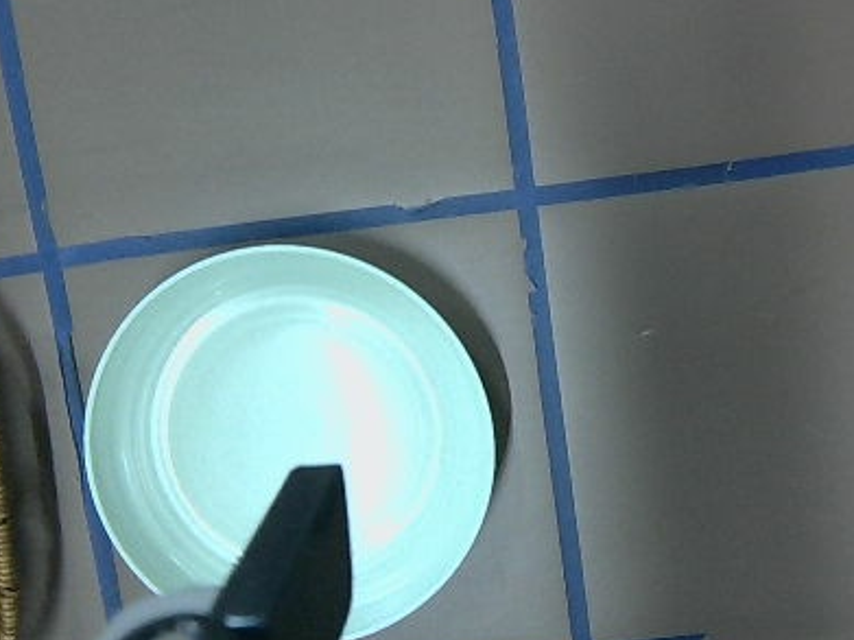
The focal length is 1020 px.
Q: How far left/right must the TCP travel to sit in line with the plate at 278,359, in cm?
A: 16.7cm to the left.
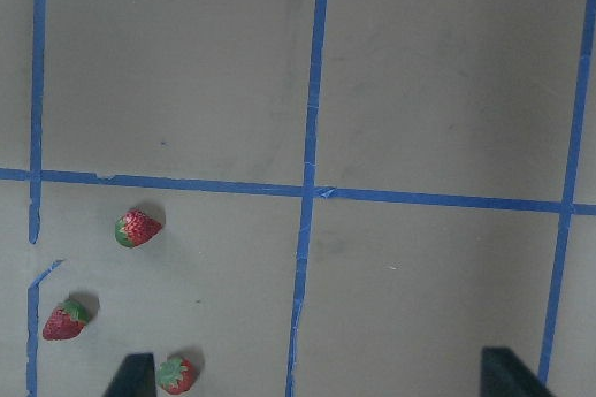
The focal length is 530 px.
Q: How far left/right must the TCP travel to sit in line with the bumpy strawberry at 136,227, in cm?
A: 13.3cm to the left.
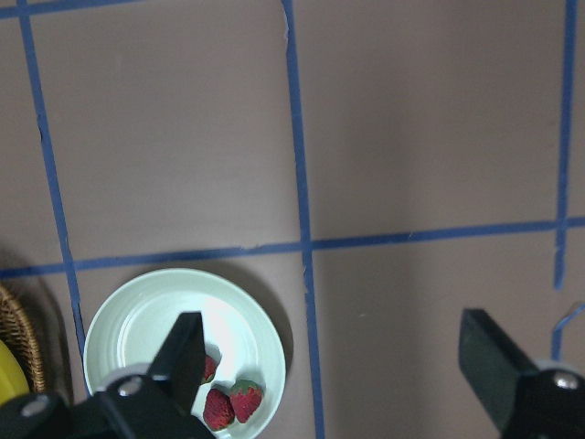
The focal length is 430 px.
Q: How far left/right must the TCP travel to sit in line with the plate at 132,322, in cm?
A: 18.3cm to the left.
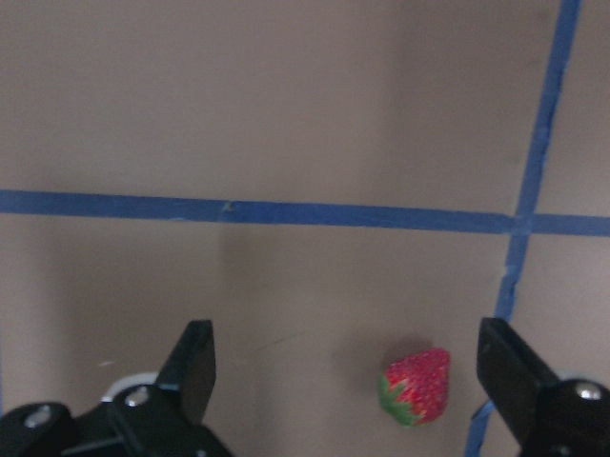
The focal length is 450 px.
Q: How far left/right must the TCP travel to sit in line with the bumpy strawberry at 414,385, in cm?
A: 3.7cm to the right.
